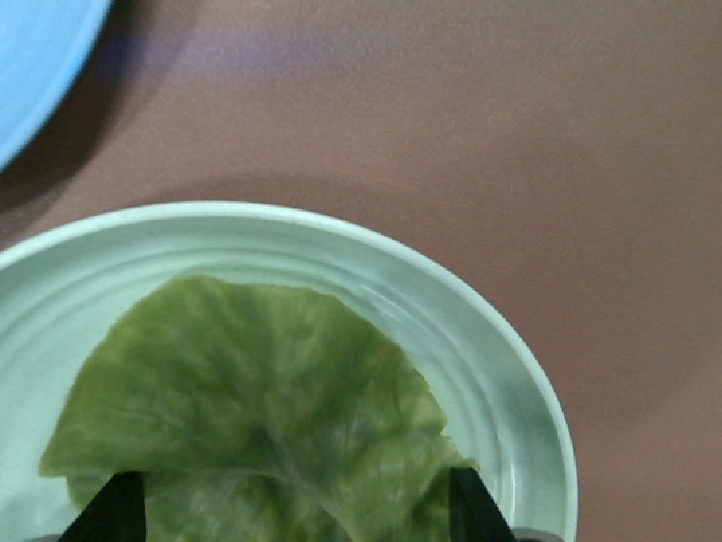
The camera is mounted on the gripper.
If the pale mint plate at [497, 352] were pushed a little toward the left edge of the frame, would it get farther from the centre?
no

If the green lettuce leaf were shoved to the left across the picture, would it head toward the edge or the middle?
the edge

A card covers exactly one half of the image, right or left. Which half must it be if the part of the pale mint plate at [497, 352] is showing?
left

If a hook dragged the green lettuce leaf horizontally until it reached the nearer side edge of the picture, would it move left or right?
left

